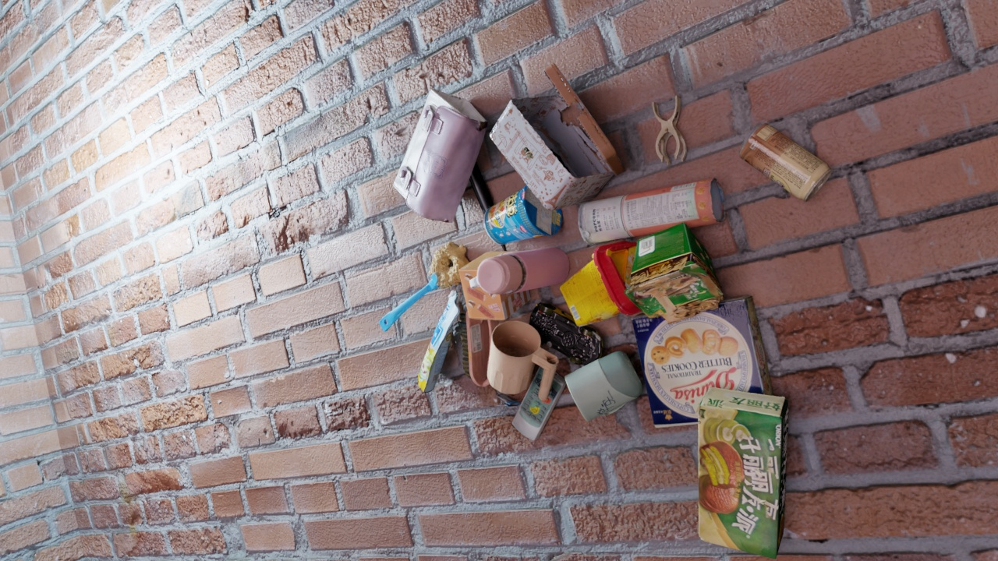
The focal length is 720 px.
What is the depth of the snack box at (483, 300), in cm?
125.1
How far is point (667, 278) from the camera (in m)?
1.004
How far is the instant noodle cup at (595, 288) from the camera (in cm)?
114.1
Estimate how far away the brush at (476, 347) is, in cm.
131.1
